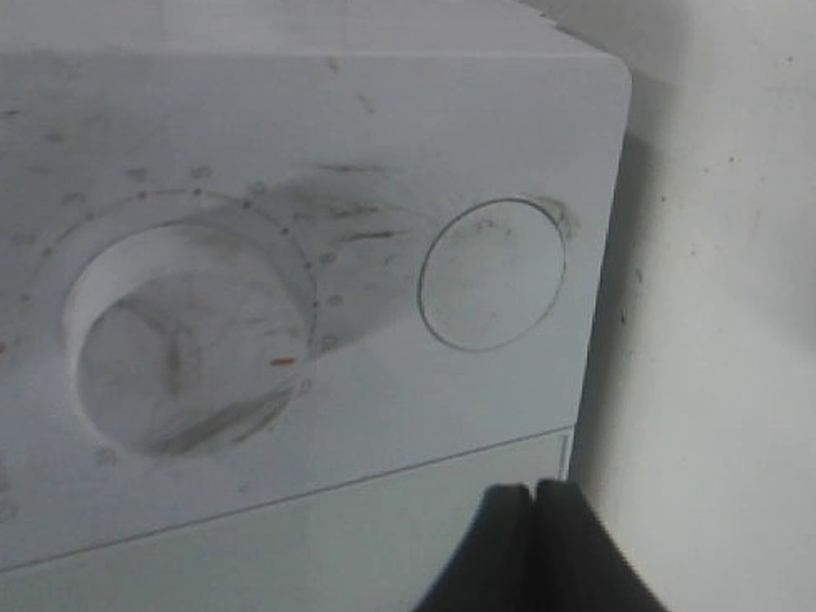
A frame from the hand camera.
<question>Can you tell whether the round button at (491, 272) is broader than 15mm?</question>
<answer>Yes.</answer>
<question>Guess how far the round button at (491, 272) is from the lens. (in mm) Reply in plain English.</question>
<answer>The camera sees the round button at (491, 272) at a depth of 179mm.</answer>
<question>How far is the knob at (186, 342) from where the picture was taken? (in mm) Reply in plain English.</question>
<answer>The picture puts the knob at (186, 342) at a depth of 135mm.</answer>
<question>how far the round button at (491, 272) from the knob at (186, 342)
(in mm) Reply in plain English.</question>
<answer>Measured in 3D, the distance from the round button at (491, 272) to the knob at (186, 342) is 66mm.</answer>
